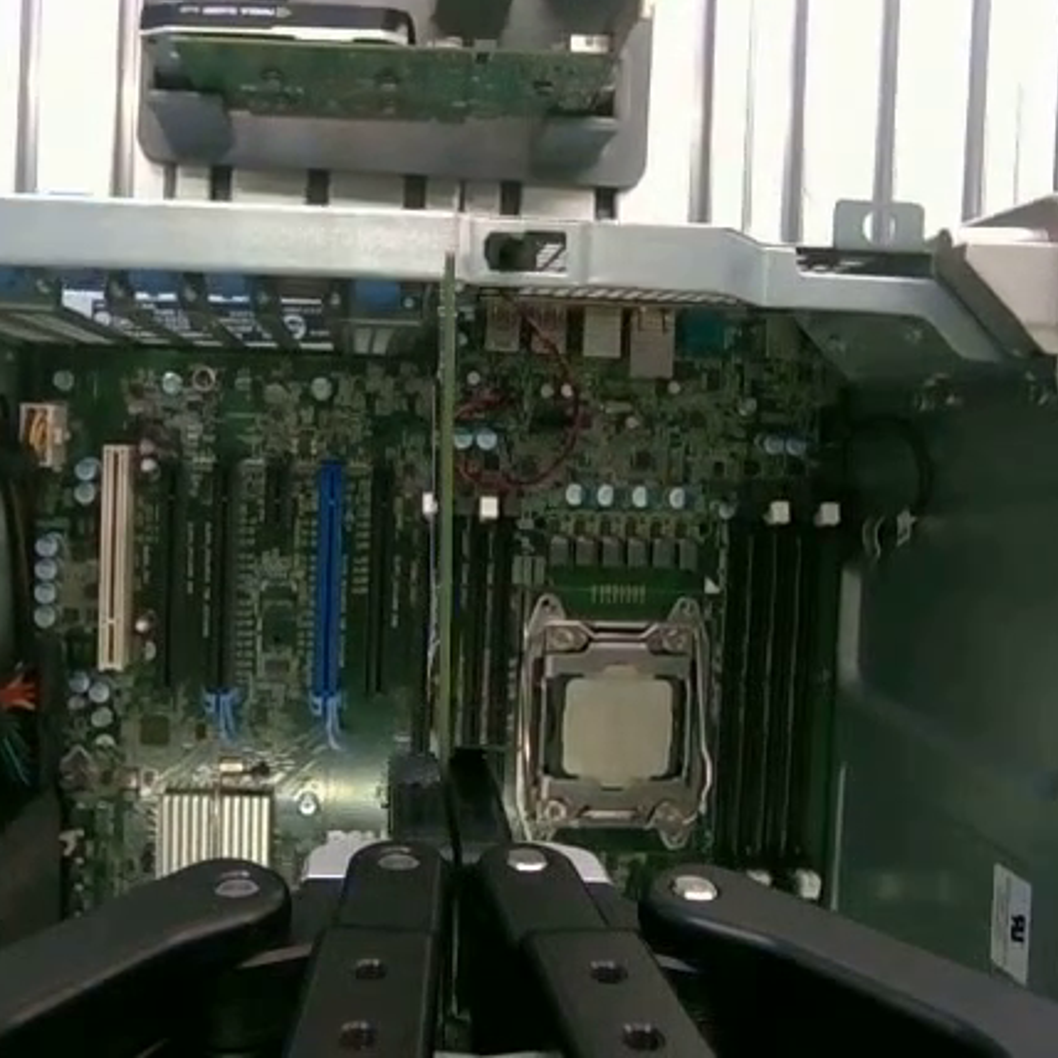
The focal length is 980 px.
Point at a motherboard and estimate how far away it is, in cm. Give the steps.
Pixel: (535, 550)
Edges: (37, 611), (819, 574)
Size in pixels = √((819 - 37)² + (611 - 574)²) = 783 px
Real size ≈ 31.0 cm
Depth = focal length × real size / size in pixels = 980 × 31.0 / 783 = 38.8 cm
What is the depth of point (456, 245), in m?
0.23
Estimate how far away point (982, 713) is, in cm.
30.6
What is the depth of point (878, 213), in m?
0.26
